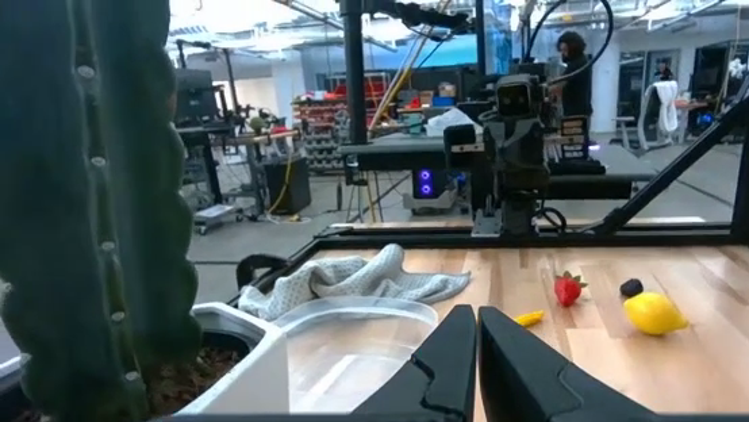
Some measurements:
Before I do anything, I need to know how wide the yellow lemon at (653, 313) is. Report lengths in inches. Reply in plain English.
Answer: The real width of the yellow lemon at (653, 313) is roughly 2.0 inches.
